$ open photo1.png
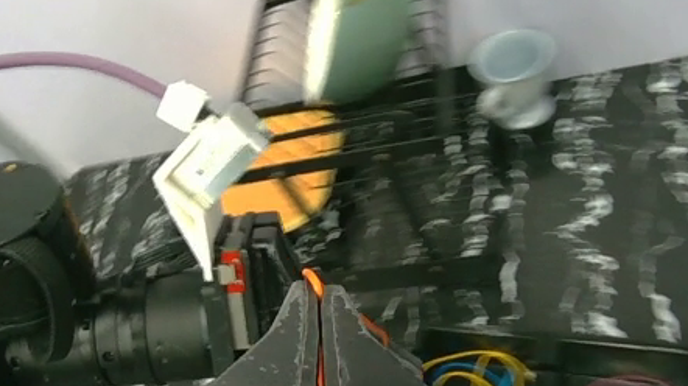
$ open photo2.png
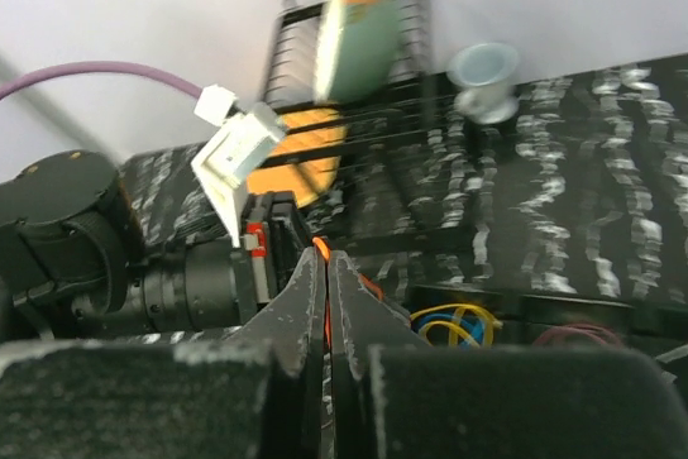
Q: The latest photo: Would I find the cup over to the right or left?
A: Right.
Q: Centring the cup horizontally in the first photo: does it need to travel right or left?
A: Left.
